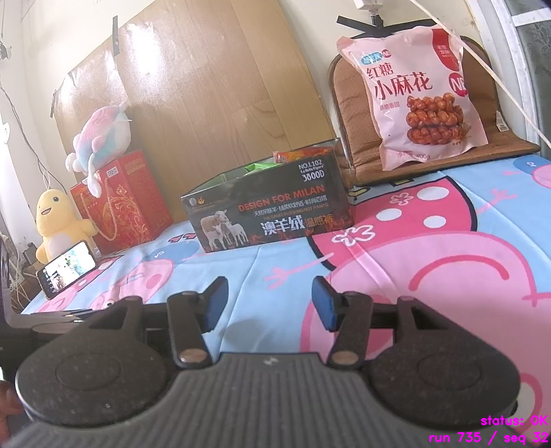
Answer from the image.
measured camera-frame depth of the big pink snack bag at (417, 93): 299 mm
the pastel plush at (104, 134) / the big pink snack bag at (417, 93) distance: 570 mm
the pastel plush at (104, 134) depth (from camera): 427 mm
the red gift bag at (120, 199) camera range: 482 mm
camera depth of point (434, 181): 274 mm
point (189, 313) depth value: 77 mm
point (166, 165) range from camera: 551 mm
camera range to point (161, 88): 471 mm
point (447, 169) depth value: 291 mm
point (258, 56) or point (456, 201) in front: Point (456, 201)
